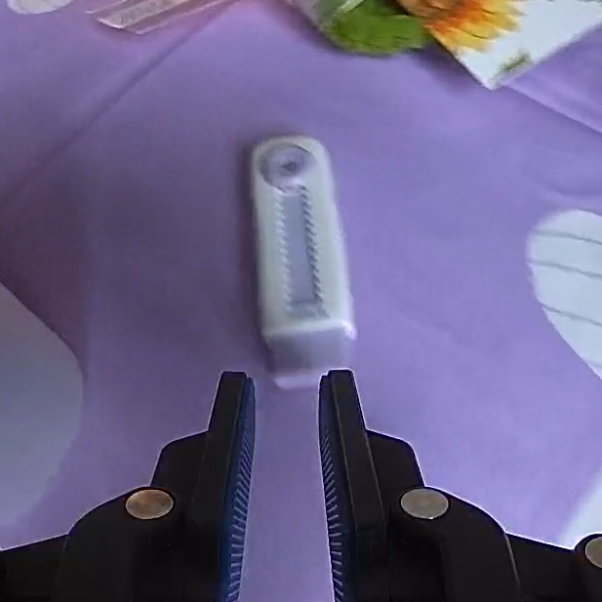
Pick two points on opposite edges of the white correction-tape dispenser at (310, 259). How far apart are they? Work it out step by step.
True span: about 2.5 cm
Edge pixels: (255, 264), (346, 256)
Span in pixels = sqrt((346 - 255)^2 + (264 - 256)^2) = 91 px
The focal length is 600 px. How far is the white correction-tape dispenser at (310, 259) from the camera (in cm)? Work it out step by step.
Depth = focal length * true span / span in pixels = 600 * 2.5 / 91 = 16.5 cm
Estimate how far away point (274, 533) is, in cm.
14.0
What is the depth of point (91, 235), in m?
0.195
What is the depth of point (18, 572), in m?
0.066
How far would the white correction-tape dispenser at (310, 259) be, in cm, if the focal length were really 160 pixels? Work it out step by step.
Depth = focal length * true span / span in pixels = 160 * 2.5 / 91 = 4.4 cm
